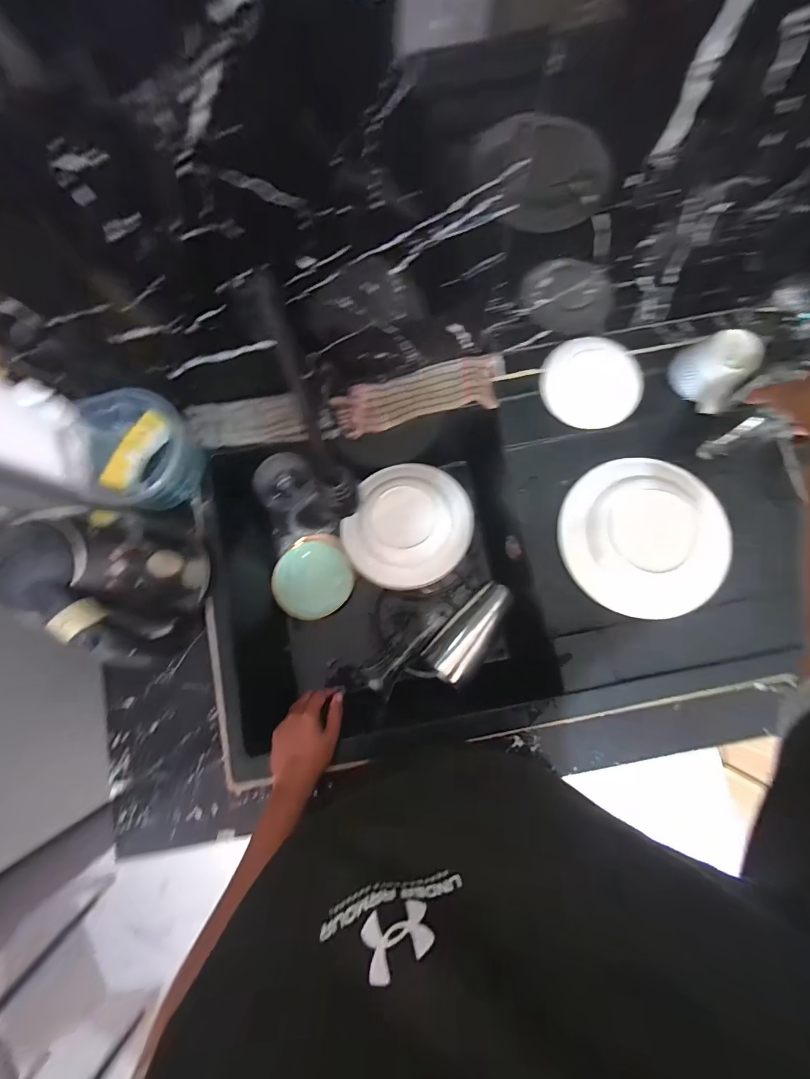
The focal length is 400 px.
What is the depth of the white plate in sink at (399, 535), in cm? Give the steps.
Opposite edges: (340, 527), (474, 527)
Actual span ≈ 23.4 cm
Apparent span = 474 − 340 = 134 px
Distance = focal length × actual span / apparent span = 400 × 23.4 / 134 = 69.9 cm
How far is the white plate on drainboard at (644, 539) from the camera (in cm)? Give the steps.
Opposite edges: (556, 539), (732, 539)
Actual span ≈ 24.2 cm
Apparent span = 732 − 556 = 176 px
Distance = focal length × actual span / apparent span = 400 × 24.2 / 176 = 55.0 cm
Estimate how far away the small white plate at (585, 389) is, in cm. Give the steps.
Opposite edges: (538, 383), (644, 383)
Actual span ≈ 15.7 cm
Apparent span = 644 − 538 = 106 px
Distance = focal length × actual span / apparent span = 400 × 15.7 / 106 = 59.2 cm
